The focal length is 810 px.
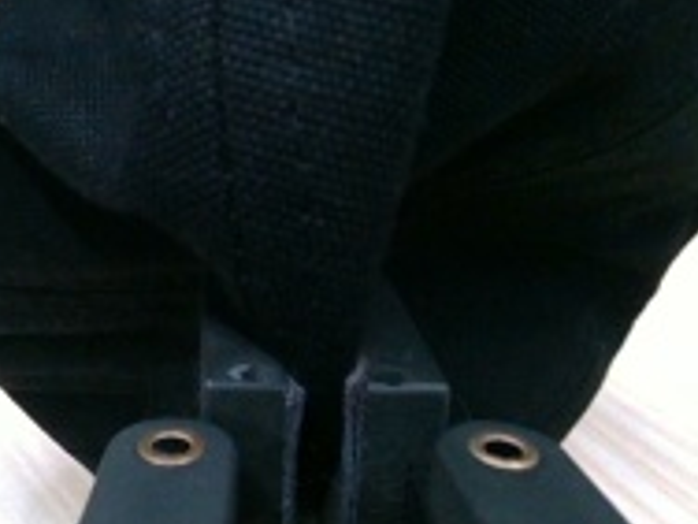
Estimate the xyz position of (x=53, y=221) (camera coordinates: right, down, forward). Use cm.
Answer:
(-3.7, -0.5, 9.6)

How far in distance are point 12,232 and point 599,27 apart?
7.2cm

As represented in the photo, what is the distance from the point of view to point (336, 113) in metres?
0.070

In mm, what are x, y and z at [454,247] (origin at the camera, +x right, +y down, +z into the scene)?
(15, -2, 124)

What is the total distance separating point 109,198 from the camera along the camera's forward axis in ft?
0.268

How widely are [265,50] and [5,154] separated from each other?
4.0 centimetres

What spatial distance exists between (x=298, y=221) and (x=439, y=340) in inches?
2.46

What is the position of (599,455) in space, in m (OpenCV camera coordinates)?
(0.073, 0.058, 0.257)

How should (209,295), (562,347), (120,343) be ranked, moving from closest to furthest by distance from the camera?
(209,295), (120,343), (562,347)

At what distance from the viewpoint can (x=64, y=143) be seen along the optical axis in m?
0.082

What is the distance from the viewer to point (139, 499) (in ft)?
0.203

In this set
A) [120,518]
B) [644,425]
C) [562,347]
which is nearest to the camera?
[120,518]

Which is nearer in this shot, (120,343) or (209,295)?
(209,295)

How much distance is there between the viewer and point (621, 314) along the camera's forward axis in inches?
5.82

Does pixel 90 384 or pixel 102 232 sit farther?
pixel 90 384

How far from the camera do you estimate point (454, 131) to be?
89 mm

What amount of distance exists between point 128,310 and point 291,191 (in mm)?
46

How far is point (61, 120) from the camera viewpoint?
0.081 m

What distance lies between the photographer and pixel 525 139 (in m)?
0.098

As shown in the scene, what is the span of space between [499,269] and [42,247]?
0.226 ft

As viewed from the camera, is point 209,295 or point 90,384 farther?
point 90,384

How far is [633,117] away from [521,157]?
0.013 meters

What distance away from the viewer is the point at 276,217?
0.075 meters
